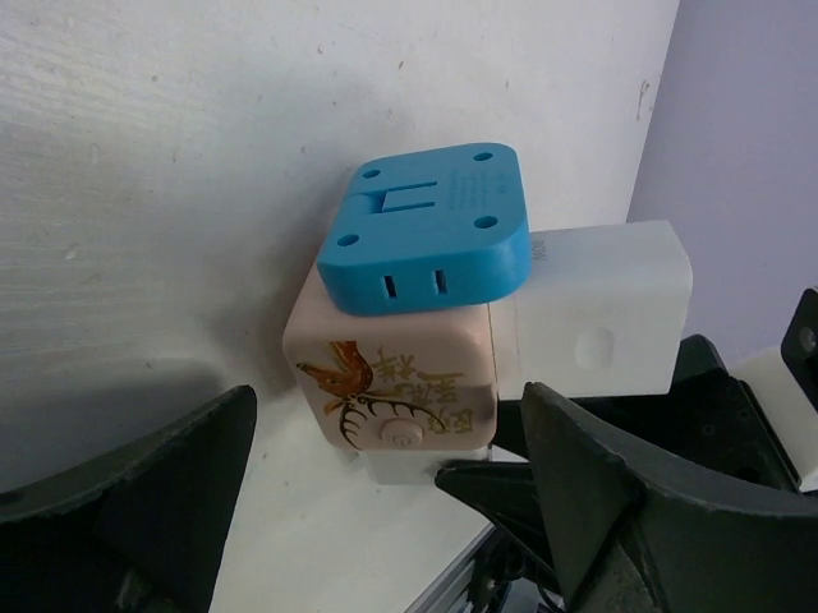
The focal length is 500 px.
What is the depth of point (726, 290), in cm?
66.2
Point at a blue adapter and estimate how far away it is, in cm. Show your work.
Location: (430, 229)
Edge pixels: (322, 245), (526, 216)
Span in pixels = sqrt((526 - 322)**2 + (245 - 216)**2) = 206 px
Actual span ~ 5.0 cm
Depth = focal length * actual span / span in pixels = 500 * 5.0 / 206 = 12.1 cm
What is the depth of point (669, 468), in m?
0.085
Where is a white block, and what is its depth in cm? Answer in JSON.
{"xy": [592, 326], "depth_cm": 13.7}
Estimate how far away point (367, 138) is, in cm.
18.2
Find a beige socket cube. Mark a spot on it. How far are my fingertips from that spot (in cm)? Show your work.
Where the fingertips would meet: pixel (389, 392), depth ~ 14.8 cm
Beige socket cube: pixel (393, 382), depth ~ 13.5 cm
Ahead = object depth - fingertip depth = 13.5 - 14.8 = -1.3 cm
Right of the fingertips ~ 0.2 cm
Down from the fingertips ~ -0.5 cm
Straight-line distance = sqrt(ahead**2 + right**2 + down**2) = sqrt((-1.3)**2 + 0.2**2 + (-0.5)**2) = 1.4 cm
